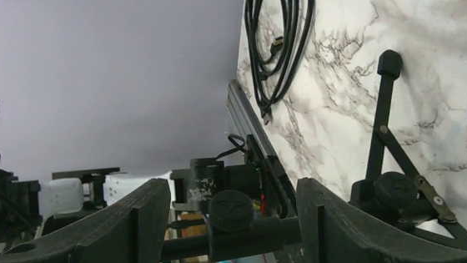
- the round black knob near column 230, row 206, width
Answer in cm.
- around 2.1 cm
